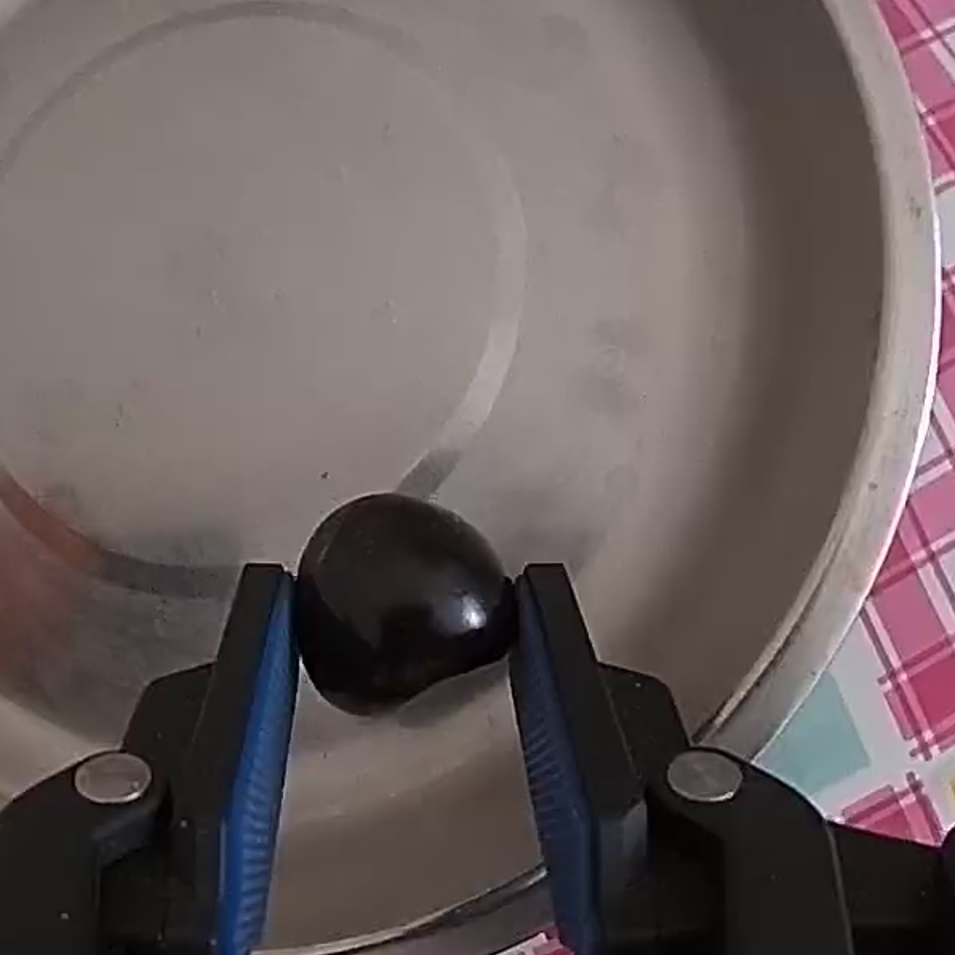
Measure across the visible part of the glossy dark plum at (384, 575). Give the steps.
Physical size ≈ 2.5 cm
Endpoints: (351, 502), (436, 687)
Apparent size = sqrt((436 - 351)^2 + (687 - 502)^2) = 204 px
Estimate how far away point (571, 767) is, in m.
0.08
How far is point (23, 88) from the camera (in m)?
0.20
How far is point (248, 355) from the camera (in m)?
0.17
